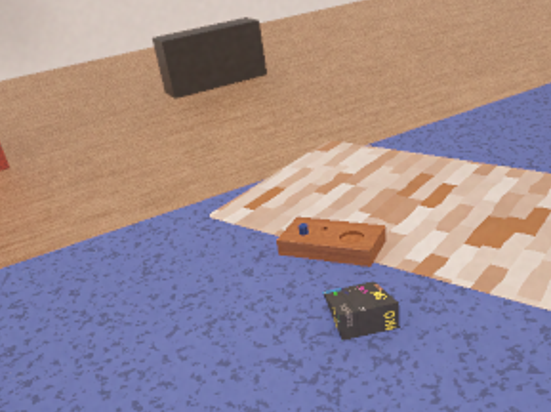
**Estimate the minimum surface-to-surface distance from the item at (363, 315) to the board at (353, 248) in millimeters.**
24

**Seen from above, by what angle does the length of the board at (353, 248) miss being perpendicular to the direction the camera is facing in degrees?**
26

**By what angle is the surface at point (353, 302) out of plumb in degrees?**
71

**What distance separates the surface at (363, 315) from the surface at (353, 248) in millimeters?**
107

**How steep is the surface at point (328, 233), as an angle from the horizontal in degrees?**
0

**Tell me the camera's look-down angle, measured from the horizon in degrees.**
26

